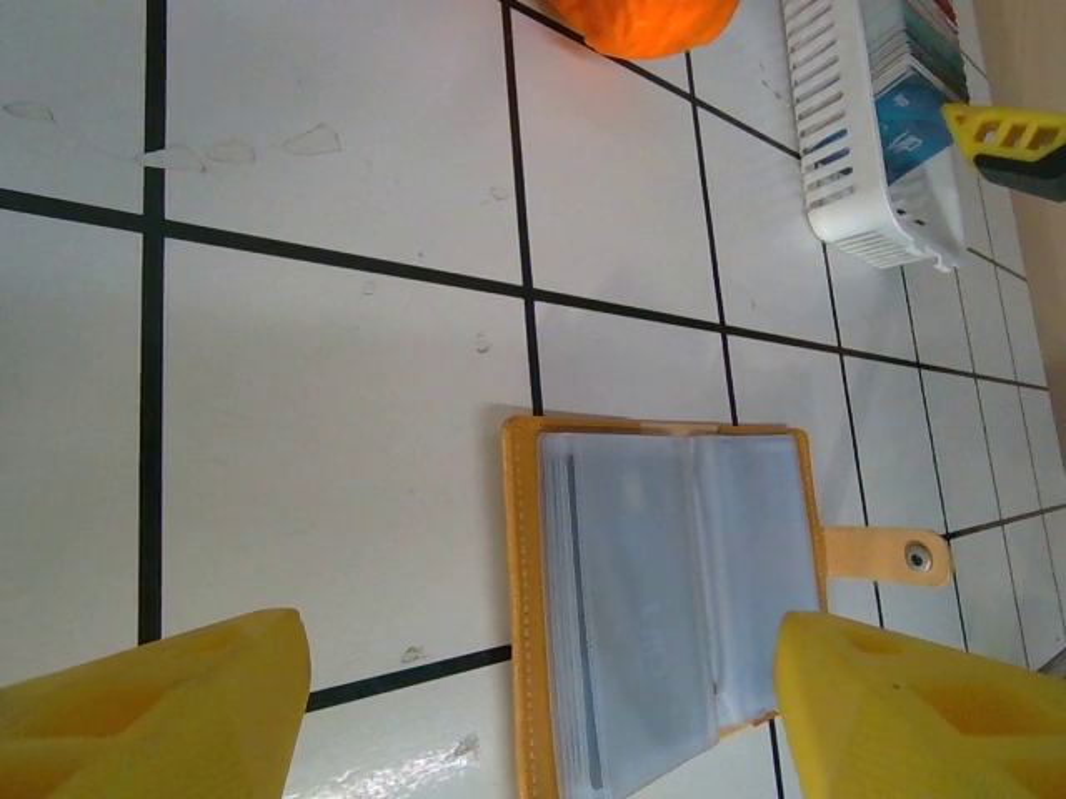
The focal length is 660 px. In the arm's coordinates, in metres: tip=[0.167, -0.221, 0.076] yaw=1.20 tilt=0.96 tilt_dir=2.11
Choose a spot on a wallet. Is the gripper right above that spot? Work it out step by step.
Wallet: at (668, 540)
Spot straight below the gripper: (332, 613)
Gap right in the picture ≈ 0.101 m
Gap up in the picture ≈ 0.019 m
Picture right, in the arm's axes = (cos(yaw), sin(yaw)) = (cos(1.20), sin(1.20)) = (0.362, 0.932)
Picture up, in the arm's axes = (-sin(yaw), cos(yaw)) = (-0.932, 0.362)
Move = gap right * picture right + gap up * picture up = 0.101 * (0.362, 0.932) + 0.019 * (-0.932, 0.362) = (0.019, 0.101) m
New position = tip + move = (0.167, -0.221) + (0.019, 0.101) = (0.186, -0.120) m
Length of the move = sqrt(0.019^2 + 0.101^2) = 0.103 m
Lined up (within 0.02 m)? 0.103 >= 0.02, so no
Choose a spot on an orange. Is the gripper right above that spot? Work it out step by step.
Orange: at (627, 29)
Spot straight below the gripper: (332, 613)
Gap right in the picture ≈ 0.066 m
Gap up in the picture ≈ 0.172 m
Picture right, in the arm's axes = (cos(yaw), sin(yaw)) = (cos(1.20), sin(1.20)) = (0.362, 0.932)
Picture up, in the arm's axes = (-sin(yaw), cos(yaw)) = (-0.932, 0.362)
Move = gap right * picture right + gap up * picture up = 0.066 * (0.362, 0.932) + 0.172 * (-0.932, 0.362) = (-0.136, 0.124) m
New position = tip + move = (0.167, -0.221) + (-0.136, 0.124) = (0.031, -0.097) m
Length of the move = sqrt((-0.136)^2 + 0.124^2) = 0.184 m
Lined up (within 0.02 m)? 0.184 >= 0.02, so no
